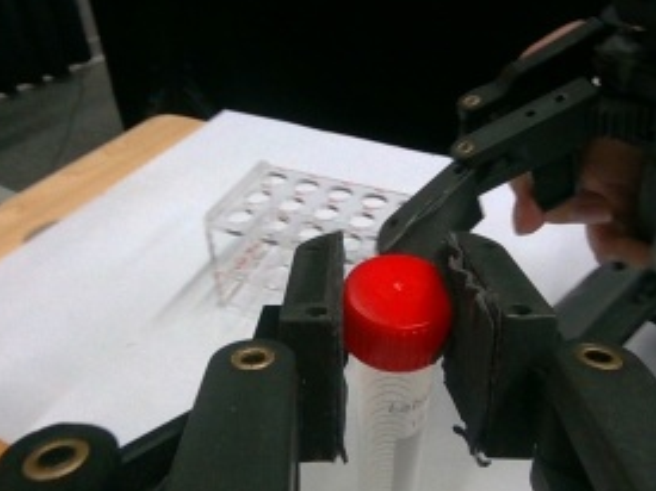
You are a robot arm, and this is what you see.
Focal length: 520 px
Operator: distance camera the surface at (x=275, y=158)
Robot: 53.0 cm
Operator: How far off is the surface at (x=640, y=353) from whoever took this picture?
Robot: 32.2 cm
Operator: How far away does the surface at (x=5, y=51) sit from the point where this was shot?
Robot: 209.2 cm
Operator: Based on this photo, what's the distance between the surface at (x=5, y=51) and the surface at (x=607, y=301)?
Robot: 250.1 cm
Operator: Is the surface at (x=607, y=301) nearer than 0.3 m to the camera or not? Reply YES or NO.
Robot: YES
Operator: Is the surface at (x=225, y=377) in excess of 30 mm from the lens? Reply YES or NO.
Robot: YES
